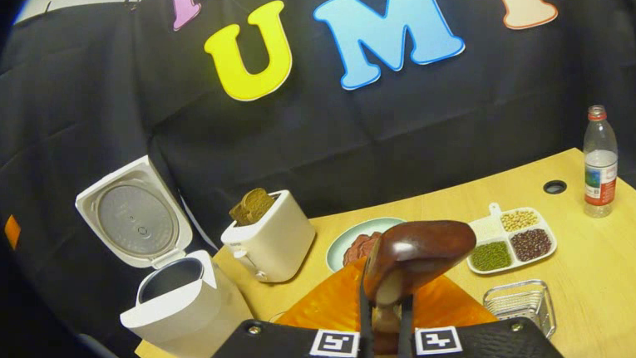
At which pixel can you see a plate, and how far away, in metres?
(347,238), 0.621 metres

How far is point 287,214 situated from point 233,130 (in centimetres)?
45.7

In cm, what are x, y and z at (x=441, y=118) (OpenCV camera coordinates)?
(33.0, -18.3, 64.2)

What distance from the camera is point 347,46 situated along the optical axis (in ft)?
2.185

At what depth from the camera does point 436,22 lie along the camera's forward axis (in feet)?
1.747

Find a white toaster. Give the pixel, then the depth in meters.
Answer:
(271, 238), 0.584 meters

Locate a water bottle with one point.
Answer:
(599,161)

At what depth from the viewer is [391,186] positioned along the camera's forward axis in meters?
0.802

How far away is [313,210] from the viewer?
0.958m

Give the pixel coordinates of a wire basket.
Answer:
(520, 302)

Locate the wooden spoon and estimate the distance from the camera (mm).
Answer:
(418, 252), 71 mm

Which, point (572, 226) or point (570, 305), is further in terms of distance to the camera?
point (572, 226)

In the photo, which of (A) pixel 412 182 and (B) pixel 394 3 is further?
(A) pixel 412 182

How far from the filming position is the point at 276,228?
24.04 inches

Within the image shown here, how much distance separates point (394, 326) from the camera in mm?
88

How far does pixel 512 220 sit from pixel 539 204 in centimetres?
8.3

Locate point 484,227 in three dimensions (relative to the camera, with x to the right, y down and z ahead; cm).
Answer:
(31.2, 11.8, 43.5)

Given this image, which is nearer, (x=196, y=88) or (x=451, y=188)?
(x=451, y=188)

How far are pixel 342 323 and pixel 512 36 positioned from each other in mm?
760

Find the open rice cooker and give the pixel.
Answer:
(181, 302)

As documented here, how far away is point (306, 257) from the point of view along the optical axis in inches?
26.09

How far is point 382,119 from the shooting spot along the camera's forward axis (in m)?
0.717

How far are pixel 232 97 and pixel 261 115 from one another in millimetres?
143
